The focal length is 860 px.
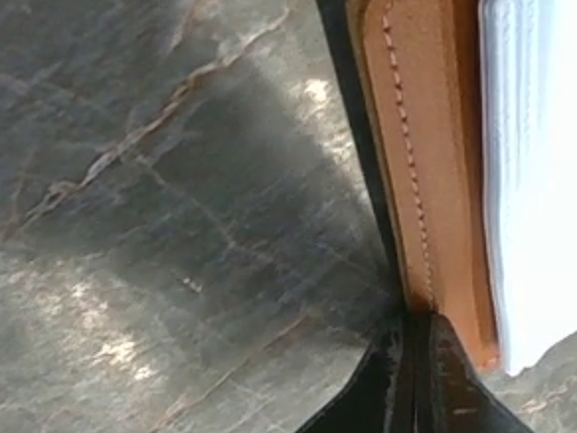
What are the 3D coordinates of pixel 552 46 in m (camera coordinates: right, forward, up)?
(0.033, 0.103, 0.021)

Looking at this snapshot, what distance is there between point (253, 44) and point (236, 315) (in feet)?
0.152

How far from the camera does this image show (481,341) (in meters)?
0.153

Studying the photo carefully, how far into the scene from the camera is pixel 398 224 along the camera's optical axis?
0.123 m

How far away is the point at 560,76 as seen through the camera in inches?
4.22

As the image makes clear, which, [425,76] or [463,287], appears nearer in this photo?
[425,76]

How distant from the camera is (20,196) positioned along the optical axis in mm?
97

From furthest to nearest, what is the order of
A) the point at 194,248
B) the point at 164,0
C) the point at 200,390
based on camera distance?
the point at 200,390, the point at 194,248, the point at 164,0

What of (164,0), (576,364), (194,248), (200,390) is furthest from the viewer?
(576,364)

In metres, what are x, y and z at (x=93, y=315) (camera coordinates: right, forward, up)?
(-0.024, 0.114, -0.013)

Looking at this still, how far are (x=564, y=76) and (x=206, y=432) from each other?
8.2 cm

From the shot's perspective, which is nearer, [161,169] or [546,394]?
[161,169]

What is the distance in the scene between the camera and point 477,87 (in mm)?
108

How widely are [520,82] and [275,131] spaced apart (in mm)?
31

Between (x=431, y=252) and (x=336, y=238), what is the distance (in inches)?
0.62

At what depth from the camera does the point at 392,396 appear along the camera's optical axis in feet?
0.338

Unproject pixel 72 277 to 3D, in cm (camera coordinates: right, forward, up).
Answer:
(-2.5, 10.8, -0.7)

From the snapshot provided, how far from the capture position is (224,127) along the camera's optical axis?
0.331 ft

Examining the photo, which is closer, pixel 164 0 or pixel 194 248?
pixel 164 0

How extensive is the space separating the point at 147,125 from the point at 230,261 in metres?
0.027

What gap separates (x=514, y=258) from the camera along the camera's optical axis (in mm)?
132

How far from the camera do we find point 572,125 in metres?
0.115
